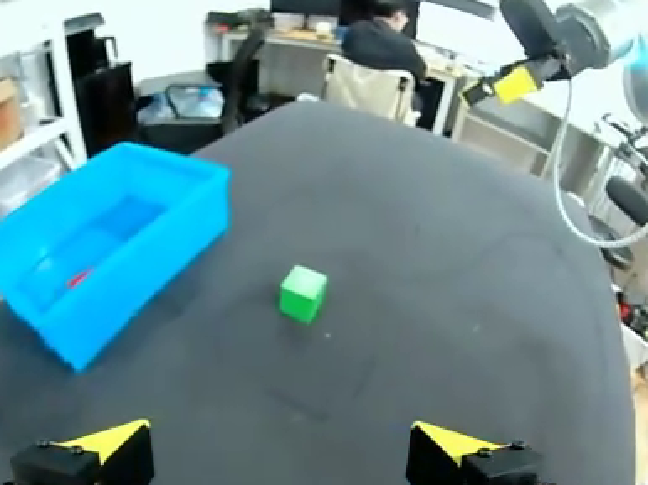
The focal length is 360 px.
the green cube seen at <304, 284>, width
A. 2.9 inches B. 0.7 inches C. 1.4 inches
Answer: C. 1.4 inches
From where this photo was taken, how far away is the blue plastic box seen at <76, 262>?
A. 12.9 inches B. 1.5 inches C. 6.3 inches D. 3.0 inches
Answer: A. 12.9 inches
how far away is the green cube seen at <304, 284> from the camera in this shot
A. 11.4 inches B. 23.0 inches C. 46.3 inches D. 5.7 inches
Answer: A. 11.4 inches
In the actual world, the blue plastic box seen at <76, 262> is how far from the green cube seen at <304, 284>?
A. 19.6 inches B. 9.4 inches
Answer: B. 9.4 inches
